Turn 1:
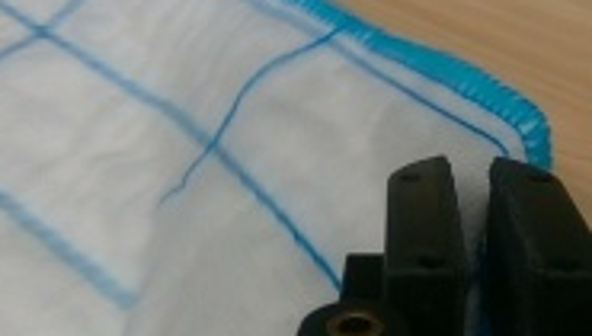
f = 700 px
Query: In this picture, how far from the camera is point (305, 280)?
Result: It's 0.145 m away.
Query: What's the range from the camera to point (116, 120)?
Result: Depth: 0.200 m.
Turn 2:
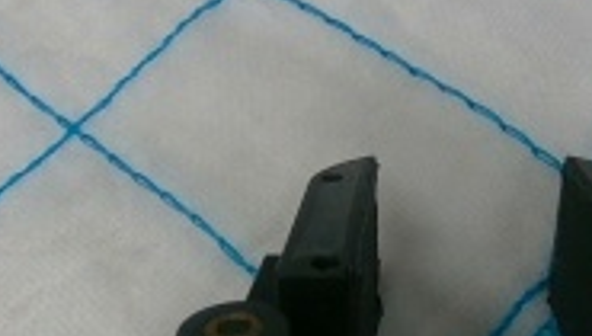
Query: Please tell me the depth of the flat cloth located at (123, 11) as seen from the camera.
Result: Estimated at 0.150 m.
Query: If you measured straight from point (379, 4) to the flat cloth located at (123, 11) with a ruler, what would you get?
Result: The distance is about 0.052 m.
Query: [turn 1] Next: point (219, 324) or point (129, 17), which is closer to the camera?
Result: Point (219, 324) is closer to the camera.
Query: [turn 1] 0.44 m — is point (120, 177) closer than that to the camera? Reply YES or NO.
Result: YES
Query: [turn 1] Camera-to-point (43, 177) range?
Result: Depth: 0.194 m.
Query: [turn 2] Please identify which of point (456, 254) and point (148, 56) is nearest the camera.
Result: Point (456, 254) sits closer.
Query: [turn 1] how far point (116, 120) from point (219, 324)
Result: Around 0.081 m, point to point.
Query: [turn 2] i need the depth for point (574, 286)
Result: I'd estimate 0.081 m.
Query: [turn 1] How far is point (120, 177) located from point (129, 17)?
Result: It's about 0.058 m.
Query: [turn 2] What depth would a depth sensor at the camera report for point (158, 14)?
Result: 0.148 m.
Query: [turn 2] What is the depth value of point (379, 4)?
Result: It's roughly 0.142 m from the lens.
